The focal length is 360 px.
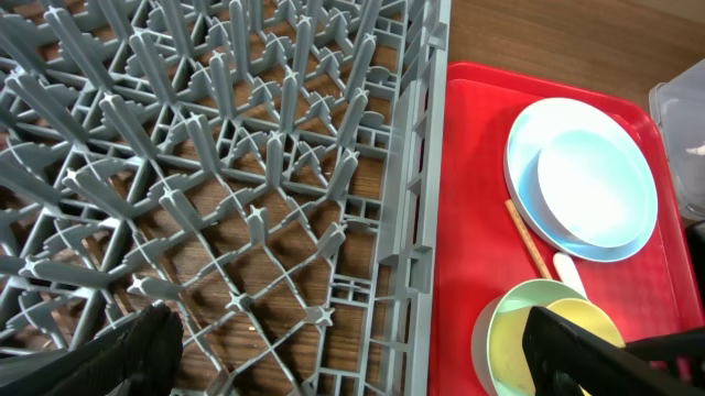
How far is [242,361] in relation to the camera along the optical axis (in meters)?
0.271

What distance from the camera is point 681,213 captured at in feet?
1.355

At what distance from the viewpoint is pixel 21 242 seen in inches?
10.31

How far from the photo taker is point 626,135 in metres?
0.407

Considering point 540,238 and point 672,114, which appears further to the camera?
point 672,114

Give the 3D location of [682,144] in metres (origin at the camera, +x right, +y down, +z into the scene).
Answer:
(0.395, -0.065, 0.425)

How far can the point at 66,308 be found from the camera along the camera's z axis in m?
0.255

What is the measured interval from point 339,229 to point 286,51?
0.682 feet

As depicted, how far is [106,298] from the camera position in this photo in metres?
0.256

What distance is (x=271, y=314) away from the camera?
285mm

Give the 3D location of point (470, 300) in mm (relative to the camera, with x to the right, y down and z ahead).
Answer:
(107, 93, 326)

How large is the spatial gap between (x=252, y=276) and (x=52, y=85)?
0.234 meters

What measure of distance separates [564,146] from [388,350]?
26.9cm

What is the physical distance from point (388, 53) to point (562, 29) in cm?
26.5

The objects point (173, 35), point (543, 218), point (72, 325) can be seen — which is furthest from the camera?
point (543, 218)

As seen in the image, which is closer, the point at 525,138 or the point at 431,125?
the point at 431,125

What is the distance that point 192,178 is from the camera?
291mm

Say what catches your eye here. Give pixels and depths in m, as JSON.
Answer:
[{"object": "pale blue-white plate", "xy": [523, 165], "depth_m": 0.373}, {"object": "smaller round dish", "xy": [596, 180], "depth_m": 0.368}]
